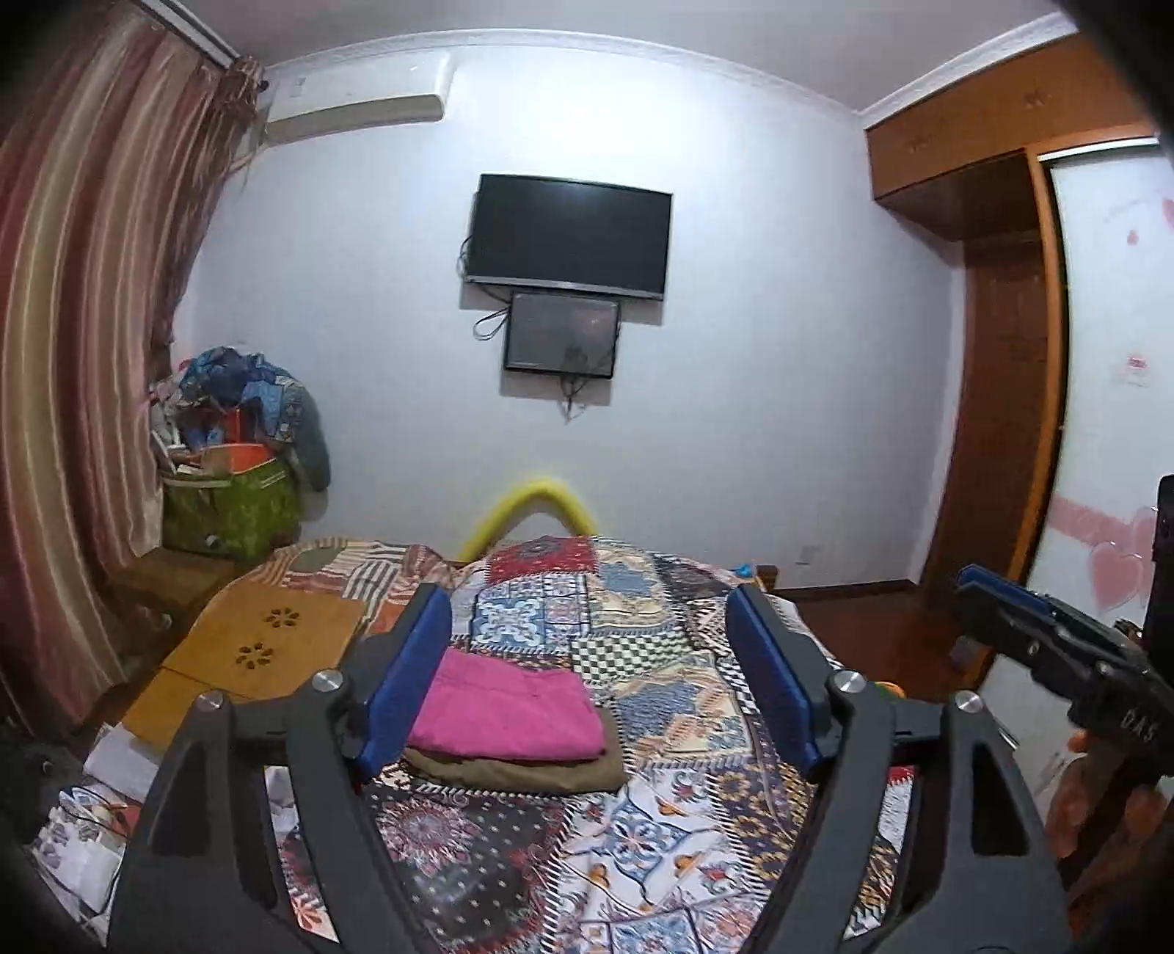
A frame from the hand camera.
**Question:** If this photo were flipped top-to-bottom, on which side of centre would the wooden board seen at (265, 646) be: right or left?
A) left B) right
**Answer:** A) left

**Question:** The wooden board seen at (265, 646) sits toward which compass direction, west or east, if this photo was taken with the camera level and looking north?
A) west B) east
**Answer:** A) west

